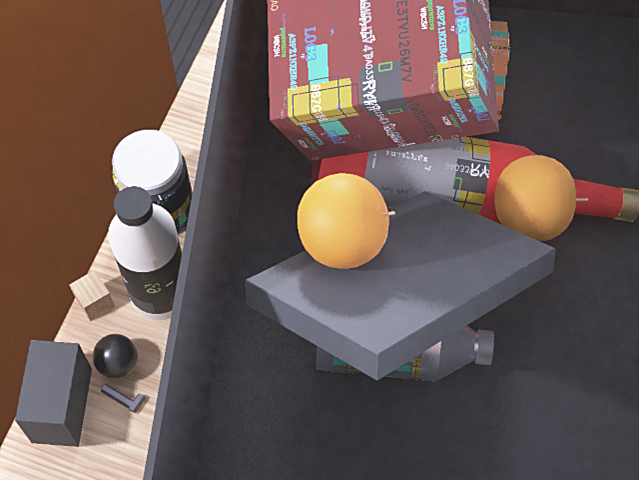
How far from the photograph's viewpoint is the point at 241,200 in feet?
3.925

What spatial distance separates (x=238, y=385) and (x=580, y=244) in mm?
345

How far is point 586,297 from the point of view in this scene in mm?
1147

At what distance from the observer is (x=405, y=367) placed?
1.070m

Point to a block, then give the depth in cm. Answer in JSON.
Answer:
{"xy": [92, 295], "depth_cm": 112.3}

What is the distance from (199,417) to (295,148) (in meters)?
0.300

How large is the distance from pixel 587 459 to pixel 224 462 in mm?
314

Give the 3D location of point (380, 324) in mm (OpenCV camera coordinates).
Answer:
(46, 63, 928)

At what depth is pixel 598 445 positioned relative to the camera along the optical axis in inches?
42.75

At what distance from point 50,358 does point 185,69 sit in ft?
4.288

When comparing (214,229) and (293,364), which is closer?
(214,229)

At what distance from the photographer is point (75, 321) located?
45.15 inches

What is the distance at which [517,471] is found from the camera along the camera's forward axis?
3.532 feet

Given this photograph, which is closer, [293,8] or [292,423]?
[293,8]

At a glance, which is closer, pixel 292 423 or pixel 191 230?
pixel 191 230

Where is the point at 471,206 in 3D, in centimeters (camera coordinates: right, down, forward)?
(13.7, -3.0, 112.4)

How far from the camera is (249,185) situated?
47.38 inches

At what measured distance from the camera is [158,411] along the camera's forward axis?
878 mm

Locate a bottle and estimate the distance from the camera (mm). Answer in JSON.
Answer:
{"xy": [146, 252], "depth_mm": 1029}
